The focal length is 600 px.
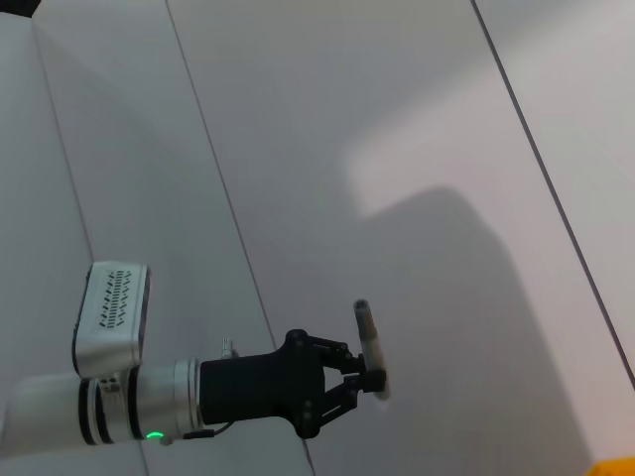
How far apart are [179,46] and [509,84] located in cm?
52.8

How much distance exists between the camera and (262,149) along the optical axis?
786mm

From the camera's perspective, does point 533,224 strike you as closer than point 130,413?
No

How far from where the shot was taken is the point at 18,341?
0.952 metres

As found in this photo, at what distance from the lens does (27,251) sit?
1.013 m

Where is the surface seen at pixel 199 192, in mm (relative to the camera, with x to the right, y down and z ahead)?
(-182, -68, 878)

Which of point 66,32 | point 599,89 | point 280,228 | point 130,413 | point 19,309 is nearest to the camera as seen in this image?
point 130,413

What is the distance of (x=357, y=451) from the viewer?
2.312ft

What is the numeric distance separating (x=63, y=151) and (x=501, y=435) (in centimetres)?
92.9

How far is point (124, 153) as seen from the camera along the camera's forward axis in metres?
1.007

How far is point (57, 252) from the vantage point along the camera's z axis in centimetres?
105.1

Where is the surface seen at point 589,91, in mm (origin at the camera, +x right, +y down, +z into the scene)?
(226, -126, 517)

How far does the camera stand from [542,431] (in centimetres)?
55.7

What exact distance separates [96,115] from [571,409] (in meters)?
0.886

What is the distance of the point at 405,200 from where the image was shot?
64.1 cm

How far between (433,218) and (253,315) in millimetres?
311

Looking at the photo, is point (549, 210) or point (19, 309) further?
point (19, 309)
